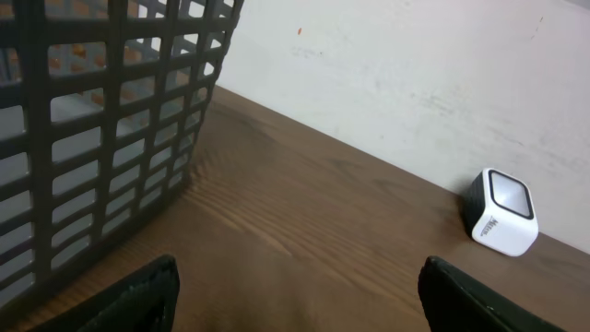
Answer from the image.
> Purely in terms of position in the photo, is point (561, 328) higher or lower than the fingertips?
lower
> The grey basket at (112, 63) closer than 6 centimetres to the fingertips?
no
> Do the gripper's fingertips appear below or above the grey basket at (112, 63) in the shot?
below
